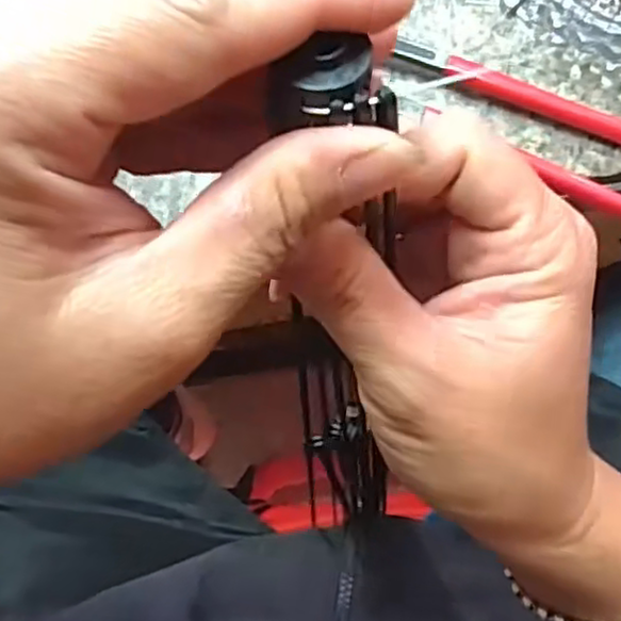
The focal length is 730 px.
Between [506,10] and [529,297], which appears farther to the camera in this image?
[506,10]

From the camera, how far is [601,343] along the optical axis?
1.563 feet

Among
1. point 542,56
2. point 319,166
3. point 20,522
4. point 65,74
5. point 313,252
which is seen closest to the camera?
point 65,74

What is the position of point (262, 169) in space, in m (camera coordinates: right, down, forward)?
(-0.008, -0.025, 0.126)

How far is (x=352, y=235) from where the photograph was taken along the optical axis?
0.529 feet

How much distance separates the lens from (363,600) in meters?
0.37

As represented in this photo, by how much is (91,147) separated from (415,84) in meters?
0.28

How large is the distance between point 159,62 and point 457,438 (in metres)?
0.10

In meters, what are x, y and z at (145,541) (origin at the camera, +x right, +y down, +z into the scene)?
(-0.103, 0.144, 0.488)

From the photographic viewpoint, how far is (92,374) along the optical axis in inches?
4.68

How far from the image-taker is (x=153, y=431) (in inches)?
20.61

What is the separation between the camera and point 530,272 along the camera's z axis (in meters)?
0.17

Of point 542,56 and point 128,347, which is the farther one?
point 542,56

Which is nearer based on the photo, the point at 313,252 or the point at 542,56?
the point at 313,252

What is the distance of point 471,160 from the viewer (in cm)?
16.1

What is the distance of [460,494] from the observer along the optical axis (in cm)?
17.5

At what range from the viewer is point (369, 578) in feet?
1.25

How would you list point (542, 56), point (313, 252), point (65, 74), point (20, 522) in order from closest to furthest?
point (65, 74) < point (313, 252) < point (542, 56) < point (20, 522)

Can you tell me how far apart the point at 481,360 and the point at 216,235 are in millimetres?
72

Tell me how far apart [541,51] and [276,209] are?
28.6cm

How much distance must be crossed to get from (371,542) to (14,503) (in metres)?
0.24

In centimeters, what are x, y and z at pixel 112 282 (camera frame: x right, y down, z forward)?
(-3.1, -0.5, 11.9)

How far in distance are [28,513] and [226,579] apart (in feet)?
0.61
